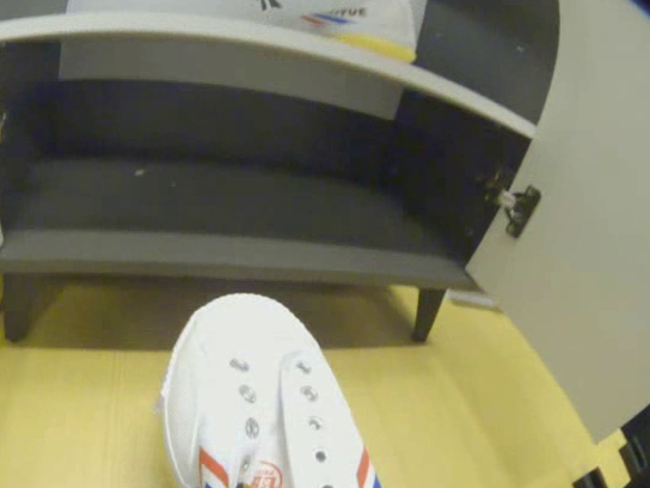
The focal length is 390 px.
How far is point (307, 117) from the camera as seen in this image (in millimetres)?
416

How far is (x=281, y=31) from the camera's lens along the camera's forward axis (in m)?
0.18

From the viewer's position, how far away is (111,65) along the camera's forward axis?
298 millimetres

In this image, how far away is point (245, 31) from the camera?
0.17m

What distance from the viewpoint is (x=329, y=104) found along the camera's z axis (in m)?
0.41

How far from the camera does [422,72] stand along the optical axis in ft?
0.71

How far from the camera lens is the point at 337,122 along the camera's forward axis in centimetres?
43.1

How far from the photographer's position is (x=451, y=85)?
228mm

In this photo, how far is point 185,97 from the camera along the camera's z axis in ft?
1.16
